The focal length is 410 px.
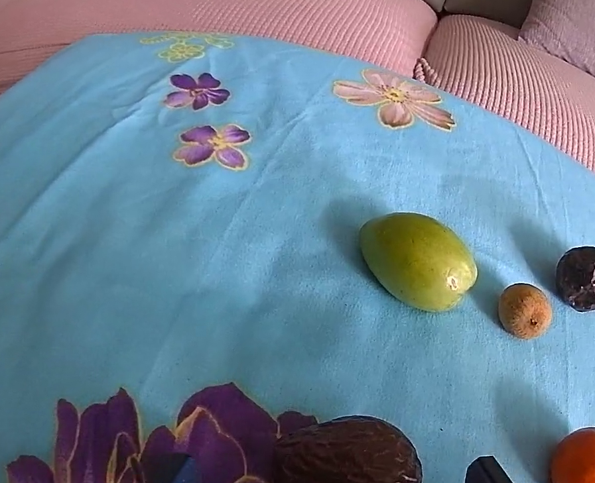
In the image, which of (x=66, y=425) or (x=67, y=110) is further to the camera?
(x=67, y=110)

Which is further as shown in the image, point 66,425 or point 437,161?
point 437,161

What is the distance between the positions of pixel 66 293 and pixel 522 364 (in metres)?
0.20

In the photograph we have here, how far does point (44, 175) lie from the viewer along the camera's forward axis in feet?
0.60

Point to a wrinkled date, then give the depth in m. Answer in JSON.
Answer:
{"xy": [347, 470], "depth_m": 0.096}

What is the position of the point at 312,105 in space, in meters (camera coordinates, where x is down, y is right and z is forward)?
(-0.088, 0.008, 0.252)

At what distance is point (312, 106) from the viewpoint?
0.25 meters

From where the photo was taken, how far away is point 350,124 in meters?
0.24

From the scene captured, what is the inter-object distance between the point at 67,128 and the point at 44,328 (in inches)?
5.29

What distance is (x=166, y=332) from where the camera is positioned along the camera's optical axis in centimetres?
14.0

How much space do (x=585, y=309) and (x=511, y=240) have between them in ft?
0.19

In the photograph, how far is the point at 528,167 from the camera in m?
0.26

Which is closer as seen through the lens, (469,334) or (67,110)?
(469,334)

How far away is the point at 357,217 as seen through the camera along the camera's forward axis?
0.636ft

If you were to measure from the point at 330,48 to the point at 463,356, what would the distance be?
33.6 centimetres

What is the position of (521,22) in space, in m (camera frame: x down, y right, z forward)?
(-0.484, 0.425, 0.660)

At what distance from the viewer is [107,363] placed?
12.8 cm

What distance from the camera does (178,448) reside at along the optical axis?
113 millimetres

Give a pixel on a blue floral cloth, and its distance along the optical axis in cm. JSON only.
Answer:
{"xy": [123, 277], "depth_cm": 15.2}
